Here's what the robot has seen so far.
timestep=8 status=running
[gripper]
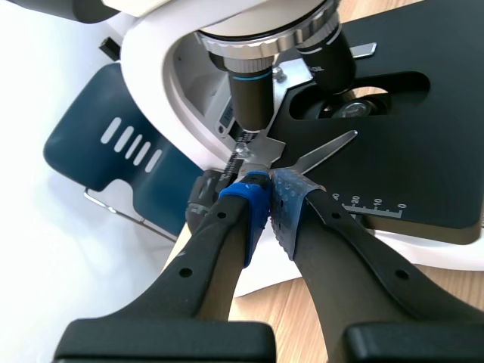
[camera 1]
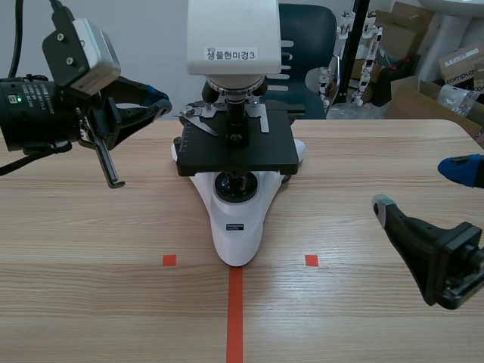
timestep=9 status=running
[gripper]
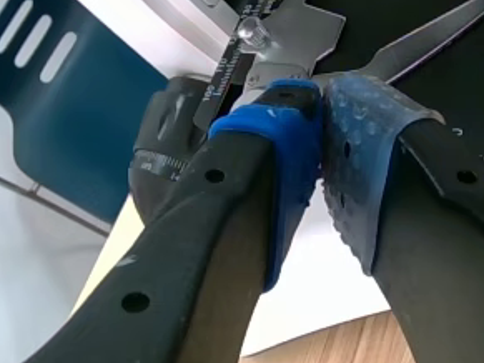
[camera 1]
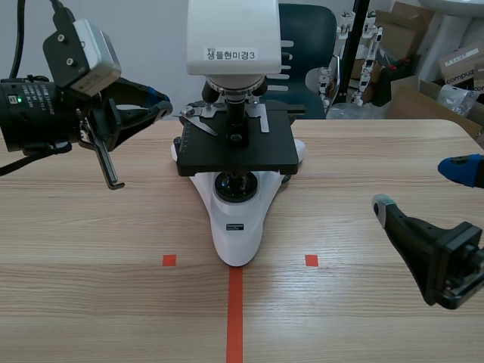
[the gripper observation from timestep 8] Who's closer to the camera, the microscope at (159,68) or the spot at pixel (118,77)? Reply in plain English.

The nearer one is the microscope at (159,68).

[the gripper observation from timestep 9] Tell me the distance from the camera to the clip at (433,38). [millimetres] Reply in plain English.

Depth: 153 mm.

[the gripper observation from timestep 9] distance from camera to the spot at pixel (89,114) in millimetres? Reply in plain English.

The spot at pixel (89,114) sits about 1156 mm away.

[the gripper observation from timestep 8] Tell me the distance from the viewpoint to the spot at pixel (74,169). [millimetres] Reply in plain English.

Approximately 969 mm.

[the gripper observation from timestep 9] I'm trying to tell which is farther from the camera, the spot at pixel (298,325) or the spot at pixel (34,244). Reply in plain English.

I'd go with the spot at pixel (34,244).

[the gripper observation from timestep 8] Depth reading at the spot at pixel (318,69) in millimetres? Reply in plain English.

The depth is 142 mm.

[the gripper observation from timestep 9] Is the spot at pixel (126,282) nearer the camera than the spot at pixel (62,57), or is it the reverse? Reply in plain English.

The spot at pixel (126,282) is in front.

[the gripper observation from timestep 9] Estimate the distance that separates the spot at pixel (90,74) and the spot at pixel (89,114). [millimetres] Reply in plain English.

The distance is about 75 mm.

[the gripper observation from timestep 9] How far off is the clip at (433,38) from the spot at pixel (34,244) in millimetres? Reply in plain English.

About 1151 mm apart.

